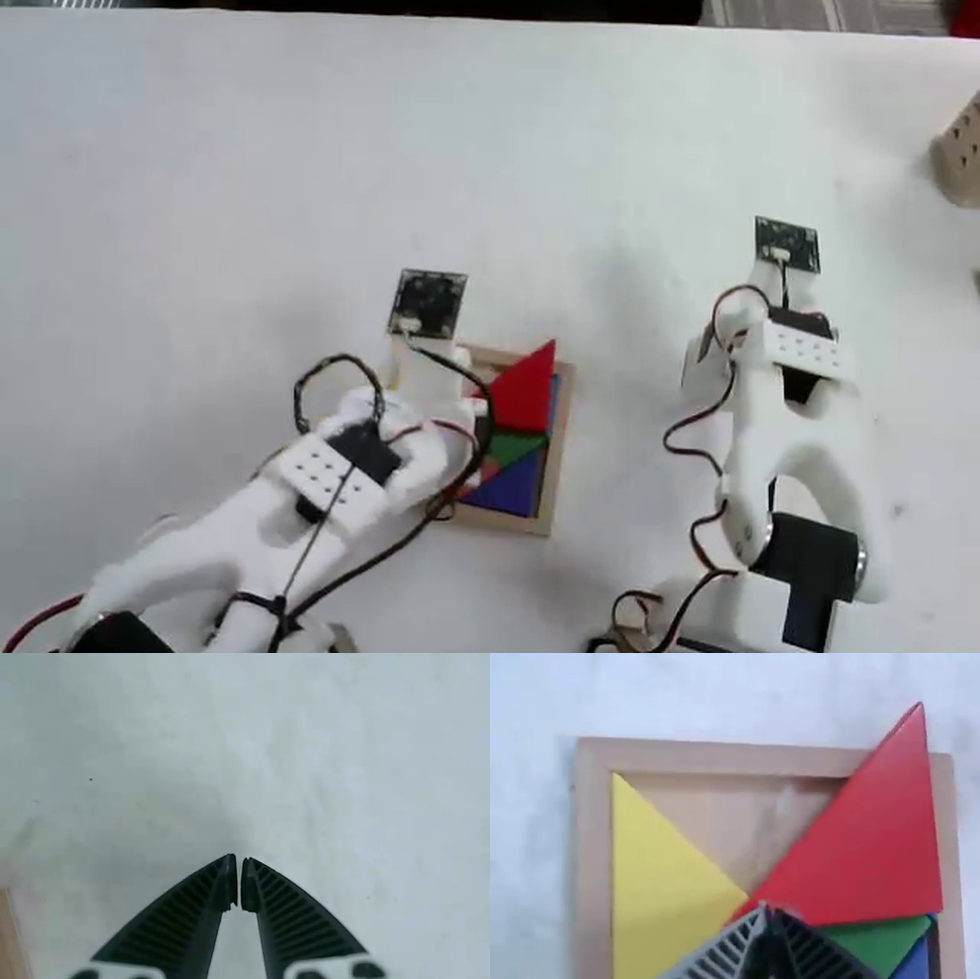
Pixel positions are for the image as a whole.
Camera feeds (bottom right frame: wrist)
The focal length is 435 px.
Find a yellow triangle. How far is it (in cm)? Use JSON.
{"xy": [663, 893], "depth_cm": 13.1}
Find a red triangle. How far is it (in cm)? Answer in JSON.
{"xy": [870, 845], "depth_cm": 13.9}
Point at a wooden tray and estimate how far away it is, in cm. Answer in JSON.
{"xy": [590, 883], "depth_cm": 12.8}
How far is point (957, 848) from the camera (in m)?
0.153
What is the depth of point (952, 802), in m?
0.153
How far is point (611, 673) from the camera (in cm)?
13.7
